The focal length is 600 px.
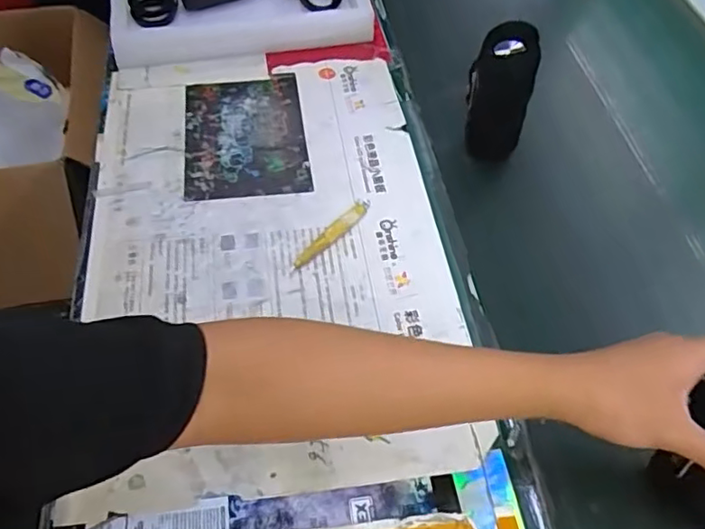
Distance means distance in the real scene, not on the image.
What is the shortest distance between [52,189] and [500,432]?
0.610 metres

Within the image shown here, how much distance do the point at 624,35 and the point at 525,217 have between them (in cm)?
60.9

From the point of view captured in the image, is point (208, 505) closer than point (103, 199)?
Yes

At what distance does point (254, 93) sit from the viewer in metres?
0.763

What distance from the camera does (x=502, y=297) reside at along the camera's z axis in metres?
0.818

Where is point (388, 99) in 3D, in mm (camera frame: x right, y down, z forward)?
(47, -215, 768)

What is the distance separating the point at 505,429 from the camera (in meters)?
0.527

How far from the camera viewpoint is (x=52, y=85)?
0.969 metres

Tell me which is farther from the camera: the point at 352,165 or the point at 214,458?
the point at 352,165

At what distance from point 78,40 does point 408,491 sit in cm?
85.0

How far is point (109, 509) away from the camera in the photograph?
18.64 inches

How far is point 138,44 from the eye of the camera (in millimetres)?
778

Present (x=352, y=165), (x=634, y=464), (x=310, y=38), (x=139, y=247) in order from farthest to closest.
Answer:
(x=310, y=38) → (x=352, y=165) → (x=139, y=247) → (x=634, y=464)

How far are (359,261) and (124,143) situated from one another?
32.0 cm

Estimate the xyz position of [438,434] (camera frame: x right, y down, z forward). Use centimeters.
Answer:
(7.3, 14.4, 51.9)

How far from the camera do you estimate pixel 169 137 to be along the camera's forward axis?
2.317 ft

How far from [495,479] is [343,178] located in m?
0.350

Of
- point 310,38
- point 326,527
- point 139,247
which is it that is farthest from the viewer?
point 310,38

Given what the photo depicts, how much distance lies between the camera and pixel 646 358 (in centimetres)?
41.6

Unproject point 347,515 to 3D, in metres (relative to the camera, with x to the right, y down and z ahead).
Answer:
(-0.004, 0.200, 0.486)

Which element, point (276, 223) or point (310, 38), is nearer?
point (276, 223)

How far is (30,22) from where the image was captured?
0.927 metres

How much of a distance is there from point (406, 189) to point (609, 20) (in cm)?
80.8
